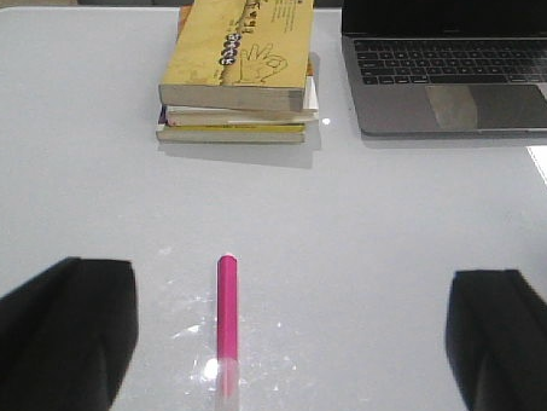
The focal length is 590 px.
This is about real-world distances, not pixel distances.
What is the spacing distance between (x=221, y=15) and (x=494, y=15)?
0.359m

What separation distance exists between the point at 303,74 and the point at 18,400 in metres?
0.540

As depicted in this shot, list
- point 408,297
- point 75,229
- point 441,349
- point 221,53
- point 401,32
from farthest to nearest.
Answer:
1. point 401,32
2. point 221,53
3. point 75,229
4. point 408,297
5. point 441,349

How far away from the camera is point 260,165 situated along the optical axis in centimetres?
59.5

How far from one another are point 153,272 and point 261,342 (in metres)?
0.112

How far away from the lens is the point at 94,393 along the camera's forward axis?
0.283ft

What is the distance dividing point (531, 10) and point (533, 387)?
0.793m

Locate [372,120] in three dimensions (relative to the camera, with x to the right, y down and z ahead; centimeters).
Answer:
(10.8, -9.2, 63.5)

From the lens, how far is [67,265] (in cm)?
10.2

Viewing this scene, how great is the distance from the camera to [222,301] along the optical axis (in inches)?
18.41

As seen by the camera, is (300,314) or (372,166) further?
(372,166)

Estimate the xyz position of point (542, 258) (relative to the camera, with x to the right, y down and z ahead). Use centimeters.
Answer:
(23.4, 4.6, 51.2)

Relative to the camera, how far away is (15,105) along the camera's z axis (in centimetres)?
65.9

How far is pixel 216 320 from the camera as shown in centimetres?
46.8

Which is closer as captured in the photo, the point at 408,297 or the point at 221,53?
the point at 408,297

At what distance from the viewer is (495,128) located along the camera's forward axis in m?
0.626

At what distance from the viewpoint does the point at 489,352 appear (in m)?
0.085

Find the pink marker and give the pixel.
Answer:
[226, 323]
